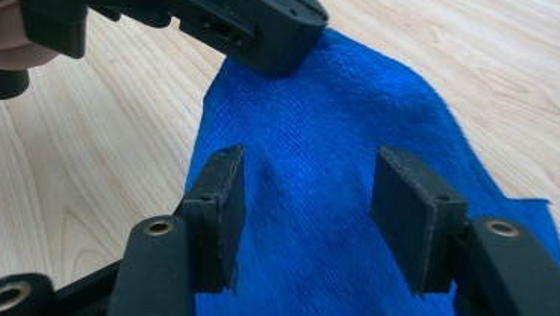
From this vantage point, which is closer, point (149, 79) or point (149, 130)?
point (149, 130)

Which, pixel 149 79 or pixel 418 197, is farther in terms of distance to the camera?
pixel 149 79

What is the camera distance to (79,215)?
0.190 meters

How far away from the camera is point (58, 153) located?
0.217 meters

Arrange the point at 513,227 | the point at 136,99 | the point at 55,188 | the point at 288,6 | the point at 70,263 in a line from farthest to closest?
the point at 136,99 > the point at 55,188 > the point at 70,263 > the point at 288,6 > the point at 513,227

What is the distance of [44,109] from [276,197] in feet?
0.691

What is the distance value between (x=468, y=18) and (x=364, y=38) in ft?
0.308

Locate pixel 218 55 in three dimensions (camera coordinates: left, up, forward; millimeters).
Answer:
(49, 83, 262)

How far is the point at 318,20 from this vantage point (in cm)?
10.6

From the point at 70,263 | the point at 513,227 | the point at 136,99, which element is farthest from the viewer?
the point at 136,99

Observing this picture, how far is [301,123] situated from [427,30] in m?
0.205

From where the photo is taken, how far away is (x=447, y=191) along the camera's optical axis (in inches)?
2.80

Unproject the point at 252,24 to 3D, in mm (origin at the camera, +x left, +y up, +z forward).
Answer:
(9, 42, 101)

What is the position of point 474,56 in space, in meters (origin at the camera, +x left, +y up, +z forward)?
(-0.148, 0.077, 0.246)

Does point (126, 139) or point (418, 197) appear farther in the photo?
point (126, 139)

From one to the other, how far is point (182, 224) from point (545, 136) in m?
0.231

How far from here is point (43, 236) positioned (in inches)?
7.26

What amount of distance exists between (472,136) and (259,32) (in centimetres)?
16.6

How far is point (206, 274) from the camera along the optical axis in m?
0.072

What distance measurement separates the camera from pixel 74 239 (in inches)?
7.17

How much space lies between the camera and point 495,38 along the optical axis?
0.843 feet

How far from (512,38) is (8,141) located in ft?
1.253

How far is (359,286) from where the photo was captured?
0.127 metres
